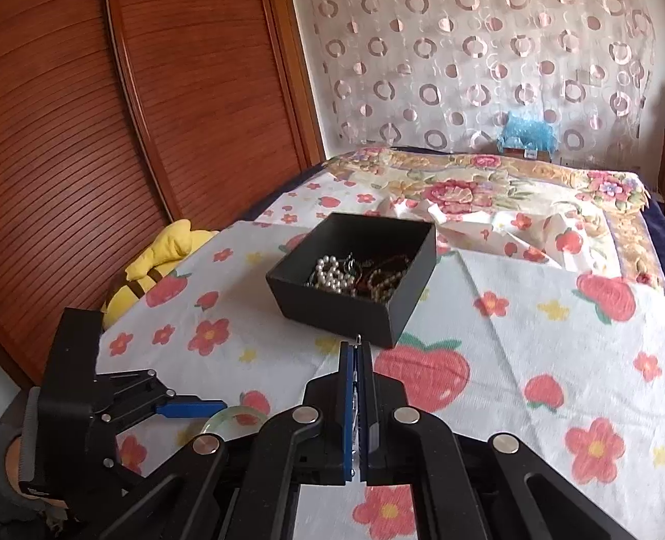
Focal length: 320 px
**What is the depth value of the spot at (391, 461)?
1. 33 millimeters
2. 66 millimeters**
2

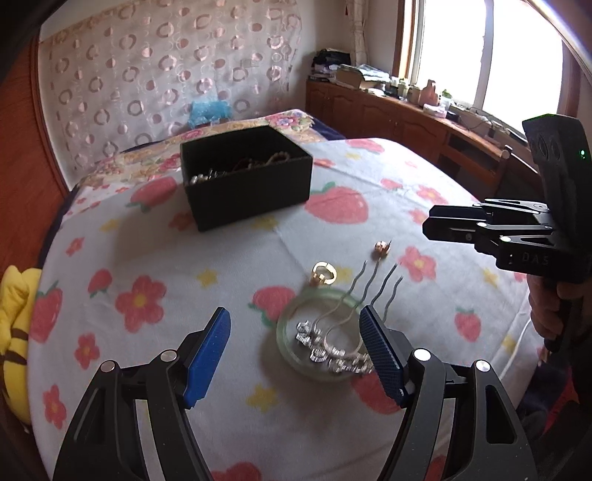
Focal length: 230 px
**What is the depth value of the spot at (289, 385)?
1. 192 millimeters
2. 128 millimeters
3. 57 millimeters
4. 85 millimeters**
2

